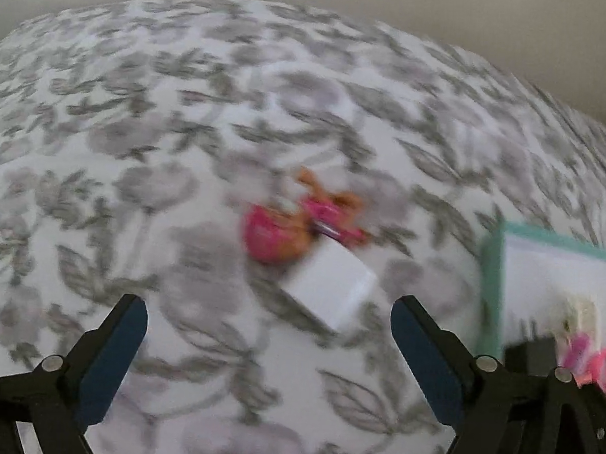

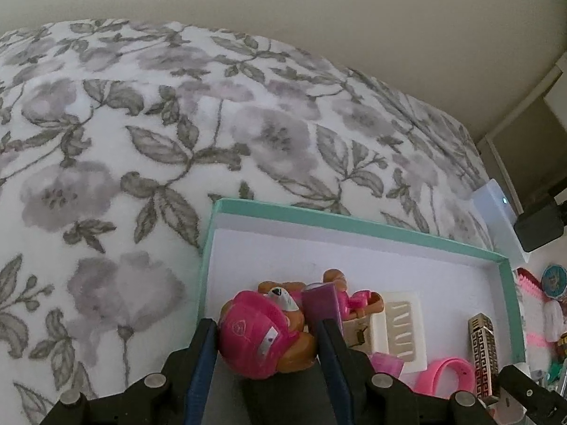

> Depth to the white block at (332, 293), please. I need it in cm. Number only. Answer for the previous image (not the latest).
16.4
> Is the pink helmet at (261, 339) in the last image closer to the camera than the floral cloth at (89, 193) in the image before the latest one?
yes
